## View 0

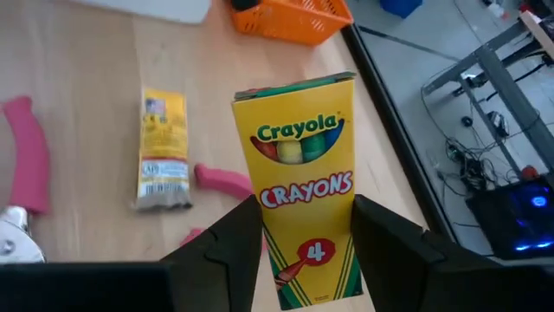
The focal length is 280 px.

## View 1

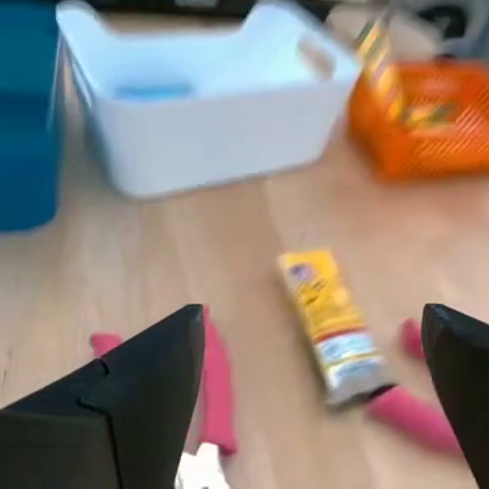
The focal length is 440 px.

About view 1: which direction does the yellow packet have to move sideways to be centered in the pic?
Left.
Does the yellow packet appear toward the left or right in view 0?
Left.
